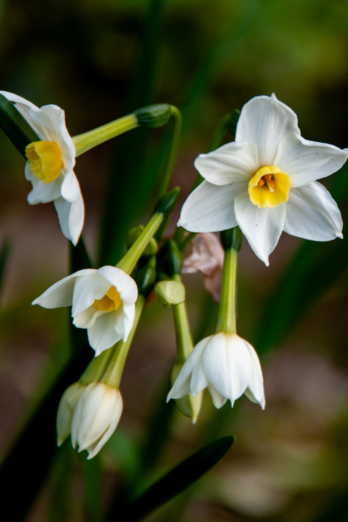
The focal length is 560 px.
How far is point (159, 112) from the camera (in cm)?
13.4
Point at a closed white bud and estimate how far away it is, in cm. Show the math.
Location: (96, 417)
Endpoints: (87, 458), (108, 384)
Size in pixels = √((108 - 87)² + (458 - 384)²) = 77 px
Real size ≈ 1.6 cm
Depth = focal length · real size / size in pixels = 560 · 1.6 / 77 = 11.6 cm
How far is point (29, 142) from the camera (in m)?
0.127
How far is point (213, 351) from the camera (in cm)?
12.0
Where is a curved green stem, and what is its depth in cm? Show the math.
Location: (171, 150)
Endpoints: (160, 197), (177, 107)
Size in pixels = √((177 - 160)² + (197 - 107)²) = 92 px
Real size ≈ 2.3 cm
Depth = focal length · real size / size in pixels = 560 · 2.3 / 92 = 14.0 cm
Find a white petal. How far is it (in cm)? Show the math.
Location: (227, 365)
Endpoints: (221, 332), (233, 405)
Size in pixels = √((233 - 221)² + (405 - 332)²) = 74 px
Real size ≈ 1.6 cm
Depth = focal length · real size / size in pixels = 560 · 1.6 / 74 = 12.1 cm
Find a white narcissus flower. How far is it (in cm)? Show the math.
Location: (97, 304)
Endpoints: (52, 285), (133, 319)
Size in pixels = √((133 - 52)² + (319 - 285)²) = 88 px
Real size ≈ 1.9 cm
Depth = focal length · real size / size in pixels = 560 · 1.9 / 88 = 12.1 cm
